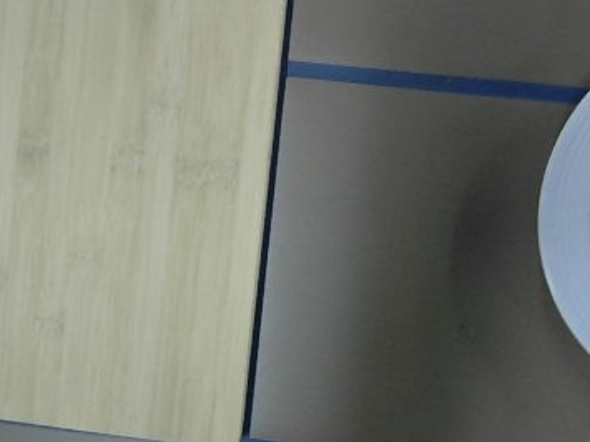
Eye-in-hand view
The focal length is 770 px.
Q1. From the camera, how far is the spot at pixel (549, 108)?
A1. 45.3 centimetres.

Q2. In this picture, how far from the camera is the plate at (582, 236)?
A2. 43.5 centimetres.

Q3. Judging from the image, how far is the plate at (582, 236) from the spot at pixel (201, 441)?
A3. 25.7 centimetres.

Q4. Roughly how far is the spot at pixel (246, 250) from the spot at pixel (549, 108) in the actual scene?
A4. 19.7 centimetres.

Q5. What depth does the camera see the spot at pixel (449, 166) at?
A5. 45.9 centimetres.

